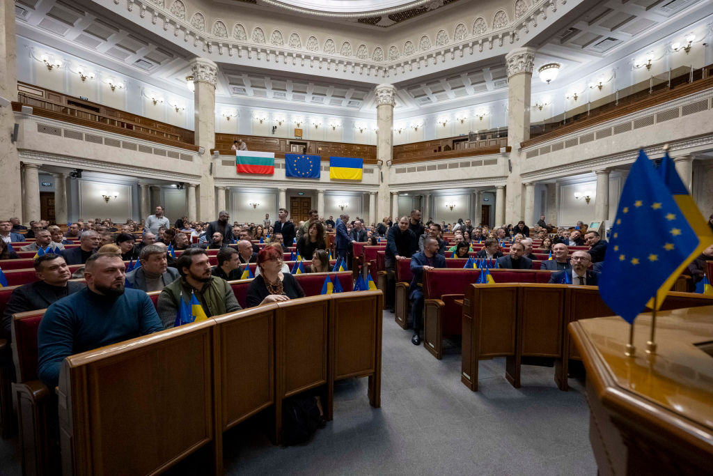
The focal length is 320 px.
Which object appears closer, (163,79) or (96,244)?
(96,244)

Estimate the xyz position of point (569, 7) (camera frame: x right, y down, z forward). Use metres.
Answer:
(7.55, -8.18, 11.41)

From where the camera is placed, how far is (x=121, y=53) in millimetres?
15438

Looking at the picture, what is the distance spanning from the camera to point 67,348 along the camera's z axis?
176 cm

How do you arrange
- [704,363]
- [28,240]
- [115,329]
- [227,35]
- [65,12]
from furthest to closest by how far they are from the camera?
[227,35]
[65,12]
[28,240]
[115,329]
[704,363]

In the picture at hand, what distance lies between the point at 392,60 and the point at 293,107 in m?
7.25

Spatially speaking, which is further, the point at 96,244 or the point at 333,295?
the point at 96,244

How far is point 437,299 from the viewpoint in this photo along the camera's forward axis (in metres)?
4.04

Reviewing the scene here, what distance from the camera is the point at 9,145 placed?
881 centimetres

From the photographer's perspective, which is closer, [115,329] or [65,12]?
[115,329]

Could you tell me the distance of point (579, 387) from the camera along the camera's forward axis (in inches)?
123

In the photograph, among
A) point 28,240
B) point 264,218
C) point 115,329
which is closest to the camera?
point 115,329

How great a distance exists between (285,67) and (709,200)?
724 inches

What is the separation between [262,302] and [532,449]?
2186mm

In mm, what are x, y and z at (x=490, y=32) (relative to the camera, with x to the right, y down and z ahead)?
(6178, -9468, 14820)

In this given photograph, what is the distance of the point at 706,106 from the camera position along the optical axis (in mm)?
7762

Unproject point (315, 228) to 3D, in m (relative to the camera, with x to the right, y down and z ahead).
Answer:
(-0.71, -0.15, 5.48)

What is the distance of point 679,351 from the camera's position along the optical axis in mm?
1062

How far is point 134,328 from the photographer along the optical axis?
2.03 metres

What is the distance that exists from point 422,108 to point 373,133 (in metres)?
3.79

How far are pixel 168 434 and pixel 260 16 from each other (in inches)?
778

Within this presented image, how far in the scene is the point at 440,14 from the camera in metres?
16.5

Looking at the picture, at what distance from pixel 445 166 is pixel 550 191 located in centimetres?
596
